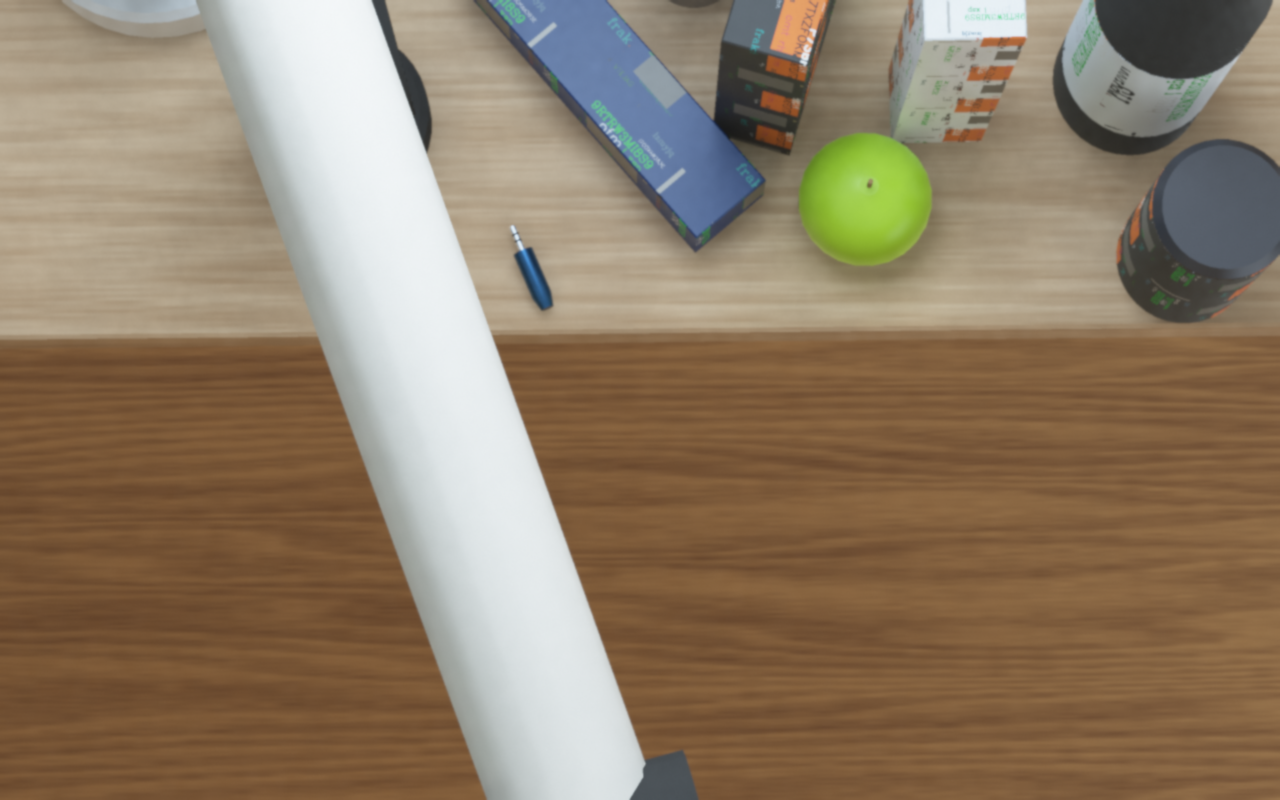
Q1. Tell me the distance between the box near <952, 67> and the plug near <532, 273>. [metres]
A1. 0.25 meters

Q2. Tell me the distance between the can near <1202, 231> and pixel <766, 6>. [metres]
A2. 0.23 meters

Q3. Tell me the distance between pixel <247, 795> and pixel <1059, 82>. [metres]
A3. 1.09 meters

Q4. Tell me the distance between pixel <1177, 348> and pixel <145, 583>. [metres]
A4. 0.82 meters

